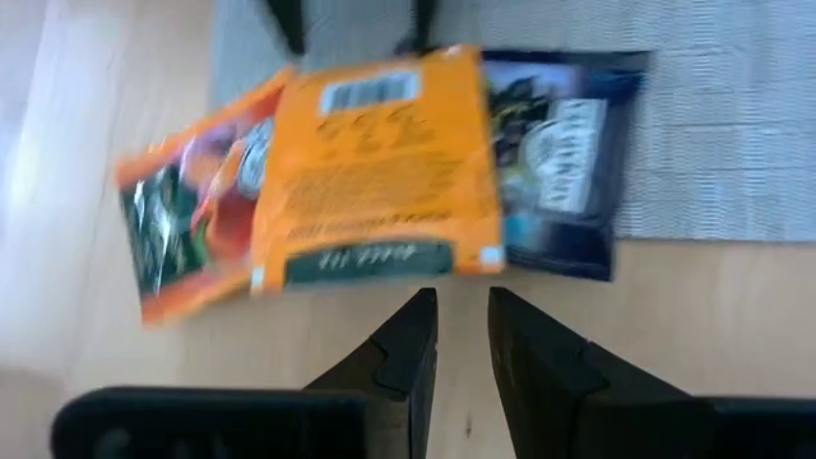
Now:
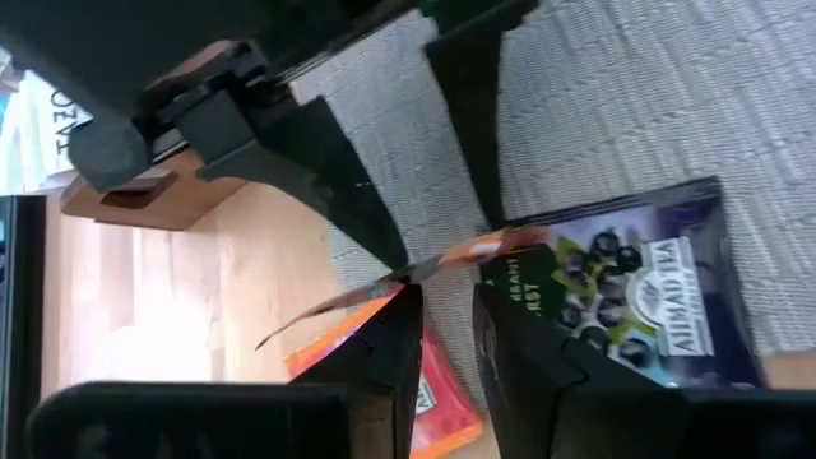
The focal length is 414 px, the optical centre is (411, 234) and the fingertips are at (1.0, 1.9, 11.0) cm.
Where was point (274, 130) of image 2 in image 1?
out of view
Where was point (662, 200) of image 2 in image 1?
[594, 64]
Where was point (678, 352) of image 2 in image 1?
[548, 205]
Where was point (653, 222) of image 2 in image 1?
[576, 82]
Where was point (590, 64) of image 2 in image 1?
out of view
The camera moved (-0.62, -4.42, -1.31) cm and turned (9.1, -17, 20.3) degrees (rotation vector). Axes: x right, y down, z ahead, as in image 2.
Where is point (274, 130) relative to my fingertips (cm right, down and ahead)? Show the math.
Same point in image 1: out of view, so can't triangulate
Depth by eye ~ 13.0 cm
Right of the camera = (x - centre x) * depth / focal length = (274 - 411) * 13.0 / 414 = -4.3 cm
Down from the camera = (y - centre y) * depth / focal length = (130 - 234) * 13.0 / 414 = -3.3 cm
From the fingertips = (right, down, depth) - fingertips = (-4.3, -3.3, 13.0) - (1.0, 1.9, 11.0) = (-5.3, -5.2, 2.0) cm
Between the fingers? no
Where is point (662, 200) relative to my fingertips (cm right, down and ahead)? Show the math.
Same point in image 1: (594, 64)
Lens distortion: small
Without the rotation = (594, 64) rotated by (-9.1, 17, -20.3) degrees = (673, 35)
Disparity in y = 35 - 200 = -165 px
Pixels from centre = 35 - 234 = -199 px
Depth = (focal length * move down - pixels from centre * move ahead) / disparity = (414 * (-4.42) - (-199) * (-1.31)) / (-165) = (-1829.88 - 260.69) / (-165) = -2090.57 / (-165) = 12.7 cm
Right of the camera = (x - centre x) * depth / focal length = (662 - 411) * 12.7 / 414 = 7.7 cm
Down from the camera = (y - centre y) * depth / focal length = (200 - 234) * 12.7 / 414 = -1.0 cm
From the fingertips = (right, down, depth) - fingertips = (7.7, -1.0, 12.7) - (1.0, 1.9, 11.0) = (6.7, -2.9, 1.7) cm
Between the fingers? no
